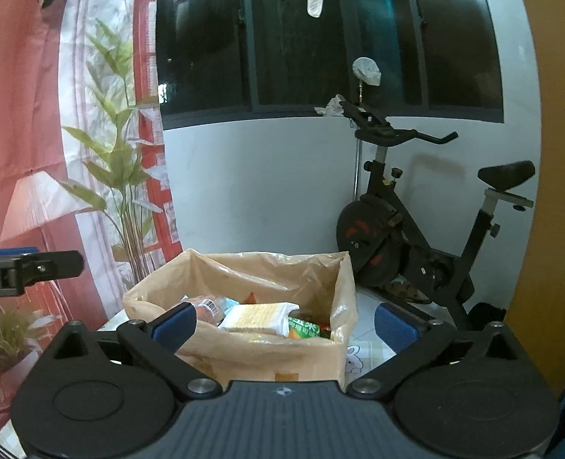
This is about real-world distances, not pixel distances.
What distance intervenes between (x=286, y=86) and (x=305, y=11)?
59.8 cm

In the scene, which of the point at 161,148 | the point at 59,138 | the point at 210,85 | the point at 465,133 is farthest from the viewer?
the point at 210,85

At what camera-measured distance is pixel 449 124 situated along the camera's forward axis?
3.563 feet

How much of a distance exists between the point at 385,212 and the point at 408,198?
29.7cm

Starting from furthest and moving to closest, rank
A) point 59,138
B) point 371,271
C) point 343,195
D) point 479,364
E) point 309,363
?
1. point 343,195
2. point 371,271
3. point 59,138
4. point 309,363
5. point 479,364

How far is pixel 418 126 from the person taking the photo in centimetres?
124.8

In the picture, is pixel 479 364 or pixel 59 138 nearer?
pixel 479 364

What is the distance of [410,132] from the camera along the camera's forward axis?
0.85m

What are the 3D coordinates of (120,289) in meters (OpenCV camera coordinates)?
(-0.469, 0.171, 0.703)

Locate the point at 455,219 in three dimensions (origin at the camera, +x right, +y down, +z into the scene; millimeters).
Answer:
(843, -51, 1180)

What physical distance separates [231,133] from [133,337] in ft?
4.17

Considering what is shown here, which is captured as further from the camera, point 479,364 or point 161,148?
point 161,148

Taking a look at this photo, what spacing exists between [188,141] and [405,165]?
1.10m

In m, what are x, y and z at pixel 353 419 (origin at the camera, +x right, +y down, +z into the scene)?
(0.014, 0.037, 0.044)

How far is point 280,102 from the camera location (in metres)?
1.46

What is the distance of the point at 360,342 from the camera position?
540 millimetres

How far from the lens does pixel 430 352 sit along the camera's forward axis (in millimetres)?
66

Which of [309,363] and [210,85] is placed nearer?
[309,363]

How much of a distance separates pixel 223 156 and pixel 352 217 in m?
0.73

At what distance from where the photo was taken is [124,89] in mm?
648

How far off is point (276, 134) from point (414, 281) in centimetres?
98.4

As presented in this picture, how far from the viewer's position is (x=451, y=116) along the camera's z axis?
1.15m

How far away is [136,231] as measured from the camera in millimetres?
760
